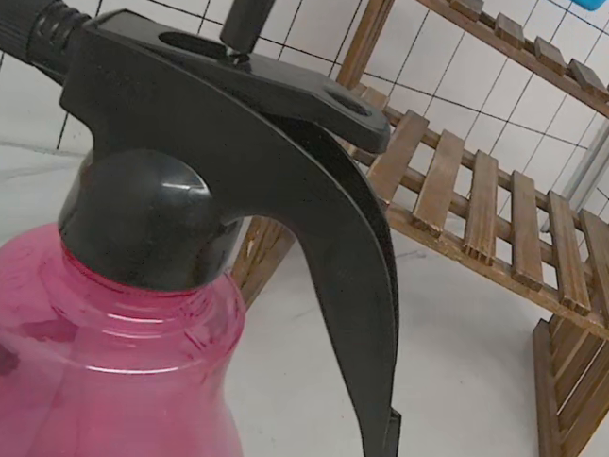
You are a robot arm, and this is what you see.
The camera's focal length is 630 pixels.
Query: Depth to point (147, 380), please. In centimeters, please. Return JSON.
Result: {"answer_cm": 21.8}
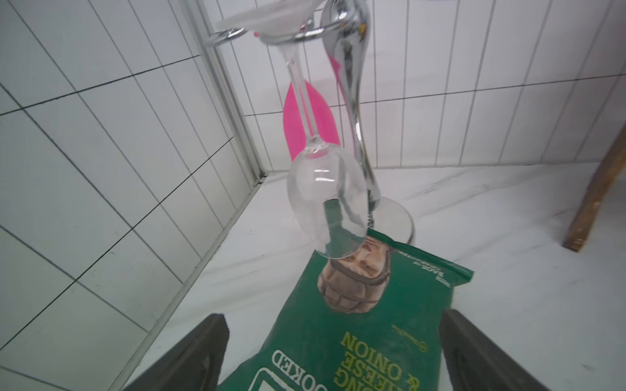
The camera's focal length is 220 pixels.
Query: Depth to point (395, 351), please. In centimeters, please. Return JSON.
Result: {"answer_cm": 19.5}
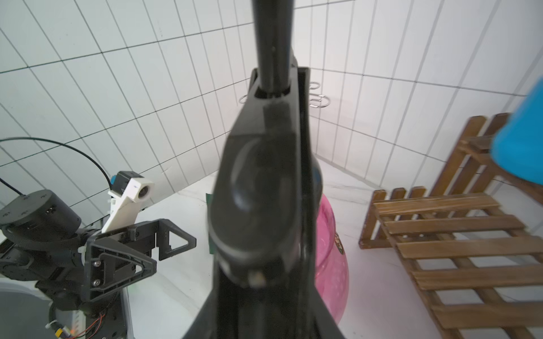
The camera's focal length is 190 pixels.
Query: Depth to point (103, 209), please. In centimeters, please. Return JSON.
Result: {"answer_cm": 63.2}
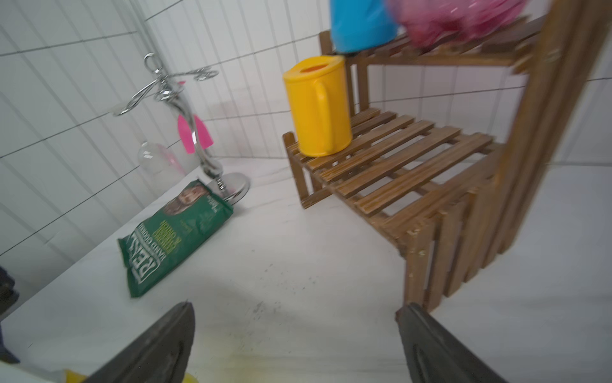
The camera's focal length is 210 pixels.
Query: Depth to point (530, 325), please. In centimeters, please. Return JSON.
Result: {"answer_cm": 24.5}
